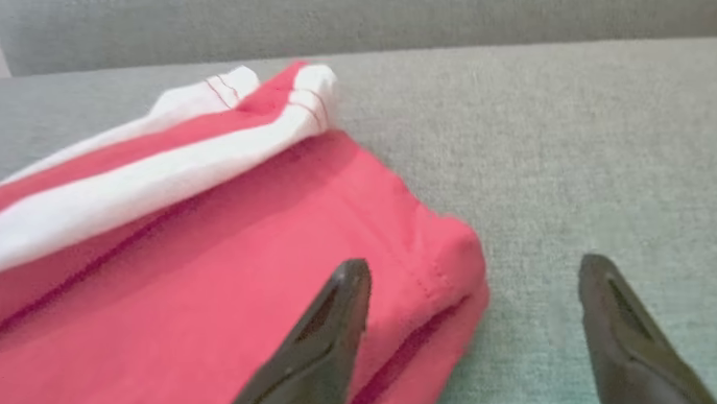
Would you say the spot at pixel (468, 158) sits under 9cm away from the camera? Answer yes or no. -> No
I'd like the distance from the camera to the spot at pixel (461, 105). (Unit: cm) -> Roughly 19.0cm
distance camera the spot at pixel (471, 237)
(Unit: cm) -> Roughly 12.1cm
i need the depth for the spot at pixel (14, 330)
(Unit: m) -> Roughly 0.147m
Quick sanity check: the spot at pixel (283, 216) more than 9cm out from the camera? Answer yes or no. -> Yes
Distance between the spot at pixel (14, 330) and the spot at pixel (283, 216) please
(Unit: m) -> Roughly 0.072m
